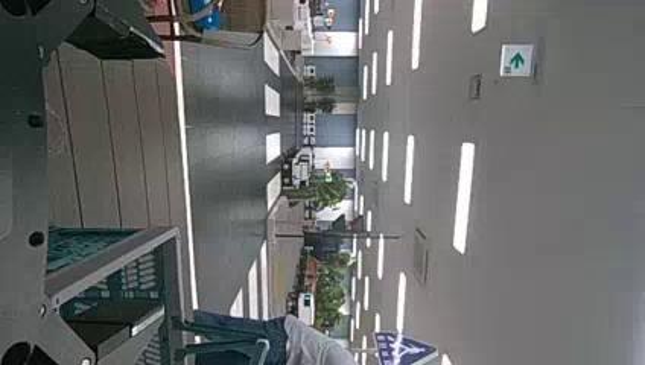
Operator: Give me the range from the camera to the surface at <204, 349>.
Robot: About 440 millimetres.
